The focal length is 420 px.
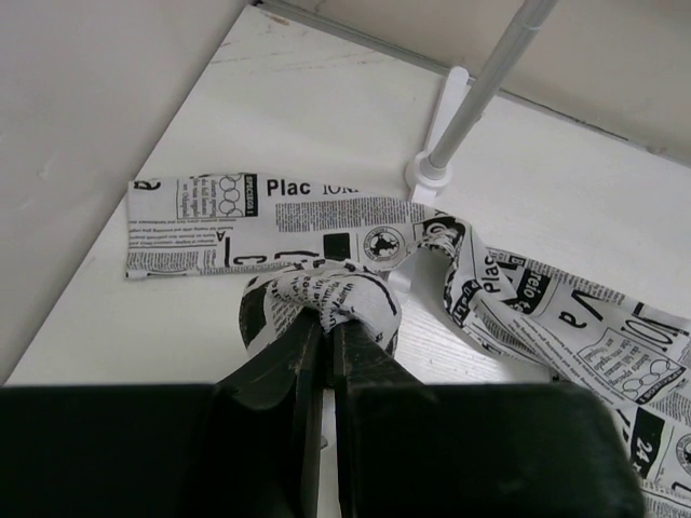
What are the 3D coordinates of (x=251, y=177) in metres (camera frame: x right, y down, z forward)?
(-0.123, -0.111, 0.533)

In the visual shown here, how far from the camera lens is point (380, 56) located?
2.091ft

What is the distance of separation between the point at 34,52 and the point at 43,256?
0.657 feet

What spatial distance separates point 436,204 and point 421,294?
0.133 metres

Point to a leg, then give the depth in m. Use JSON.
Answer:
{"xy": [324, 297], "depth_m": 0.129}

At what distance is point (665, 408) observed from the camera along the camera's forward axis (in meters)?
0.495

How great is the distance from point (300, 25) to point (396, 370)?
684 millimetres

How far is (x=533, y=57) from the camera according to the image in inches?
23.22

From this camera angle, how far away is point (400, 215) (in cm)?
52.8

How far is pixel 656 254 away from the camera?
57.9cm

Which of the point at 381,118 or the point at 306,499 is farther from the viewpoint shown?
the point at 381,118

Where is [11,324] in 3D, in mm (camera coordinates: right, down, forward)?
(-351, 61, 434)

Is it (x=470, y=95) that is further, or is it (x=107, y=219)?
(x=107, y=219)

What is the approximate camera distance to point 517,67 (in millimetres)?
611

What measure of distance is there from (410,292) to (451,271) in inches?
2.10

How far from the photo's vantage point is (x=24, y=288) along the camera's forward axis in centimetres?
43.1

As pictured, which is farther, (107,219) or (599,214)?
(599,214)

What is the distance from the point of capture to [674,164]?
2.097 ft
